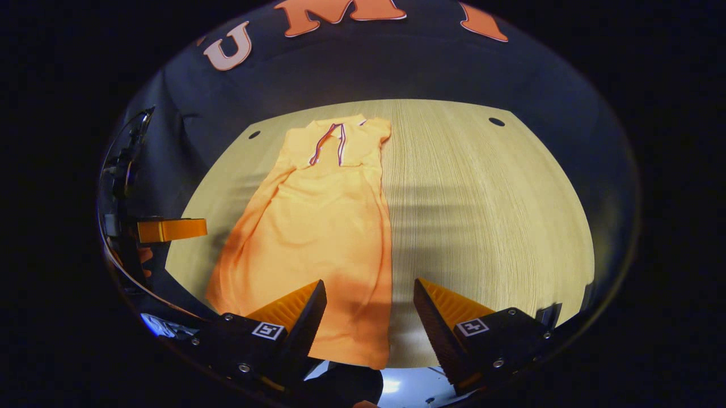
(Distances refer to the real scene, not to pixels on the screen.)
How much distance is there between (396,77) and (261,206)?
1.843 ft

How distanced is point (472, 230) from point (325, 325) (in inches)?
9.43

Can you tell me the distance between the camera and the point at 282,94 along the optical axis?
0.506 metres

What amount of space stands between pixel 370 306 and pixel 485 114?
2.078 ft

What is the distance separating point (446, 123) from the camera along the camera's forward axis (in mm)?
380

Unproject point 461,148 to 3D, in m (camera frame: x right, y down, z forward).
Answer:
(0.199, -0.138, 0.314)

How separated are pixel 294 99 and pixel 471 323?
0.779m

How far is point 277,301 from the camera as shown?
101 mm

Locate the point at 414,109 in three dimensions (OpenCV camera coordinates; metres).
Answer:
(0.150, -0.335, 0.450)

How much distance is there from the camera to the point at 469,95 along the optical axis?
0.424 m

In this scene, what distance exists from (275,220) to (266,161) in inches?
8.92

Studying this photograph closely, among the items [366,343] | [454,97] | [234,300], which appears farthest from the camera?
[454,97]

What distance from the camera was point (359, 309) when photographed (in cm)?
18.6

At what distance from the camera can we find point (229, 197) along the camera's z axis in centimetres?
35.4

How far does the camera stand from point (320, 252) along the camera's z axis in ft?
0.774

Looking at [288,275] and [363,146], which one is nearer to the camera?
[288,275]

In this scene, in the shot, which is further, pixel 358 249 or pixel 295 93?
pixel 295 93

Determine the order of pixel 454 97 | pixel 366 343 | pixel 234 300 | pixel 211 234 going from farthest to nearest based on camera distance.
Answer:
1. pixel 454 97
2. pixel 211 234
3. pixel 234 300
4. pixel 366 343

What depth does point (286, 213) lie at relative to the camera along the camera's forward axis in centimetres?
28.2

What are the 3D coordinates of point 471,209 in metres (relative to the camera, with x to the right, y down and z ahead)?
(0.158, 0.001, 0.235)

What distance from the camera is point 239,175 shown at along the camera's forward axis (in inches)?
15.66

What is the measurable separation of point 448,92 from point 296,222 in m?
0.629

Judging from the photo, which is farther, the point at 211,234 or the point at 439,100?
the point at 439,100
